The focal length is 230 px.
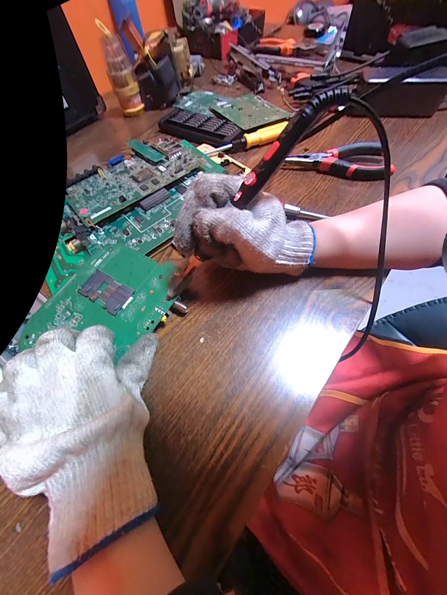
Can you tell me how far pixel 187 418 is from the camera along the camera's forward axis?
0.191 meters

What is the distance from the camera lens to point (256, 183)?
0.171 m

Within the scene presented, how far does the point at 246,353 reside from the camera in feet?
0.709

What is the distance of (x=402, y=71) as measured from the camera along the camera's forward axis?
35.3cm

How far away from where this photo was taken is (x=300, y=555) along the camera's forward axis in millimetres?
308

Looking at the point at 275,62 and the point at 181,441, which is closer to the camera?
the point at 181,441

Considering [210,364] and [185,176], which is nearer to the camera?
[210,364]

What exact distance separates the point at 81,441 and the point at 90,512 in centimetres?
3.7

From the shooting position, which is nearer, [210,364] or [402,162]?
[210,364]

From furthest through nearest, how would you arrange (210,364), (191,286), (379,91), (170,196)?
(379,91)
(170,196)
(191,286)
(210,364)

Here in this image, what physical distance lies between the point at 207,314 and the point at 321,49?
669 mm

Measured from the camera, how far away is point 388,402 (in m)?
0.311

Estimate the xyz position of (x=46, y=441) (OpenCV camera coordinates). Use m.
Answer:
(-0.107, 0.088, 0.138)

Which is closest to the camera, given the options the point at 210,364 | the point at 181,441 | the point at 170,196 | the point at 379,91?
the point at 181,441

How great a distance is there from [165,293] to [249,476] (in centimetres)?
17.1

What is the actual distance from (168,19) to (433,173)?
692mm

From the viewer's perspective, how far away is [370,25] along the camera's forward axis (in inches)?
16.57

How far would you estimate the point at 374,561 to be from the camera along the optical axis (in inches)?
9.74

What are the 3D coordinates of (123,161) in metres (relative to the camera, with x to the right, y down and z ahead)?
(-0.148, -0.202, 0.337)

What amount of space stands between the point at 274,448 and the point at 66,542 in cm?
13.6

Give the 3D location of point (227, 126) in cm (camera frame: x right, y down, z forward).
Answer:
(0.7, -28.7, 38.1)

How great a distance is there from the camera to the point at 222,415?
0.628 ft

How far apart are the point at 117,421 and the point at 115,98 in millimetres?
554
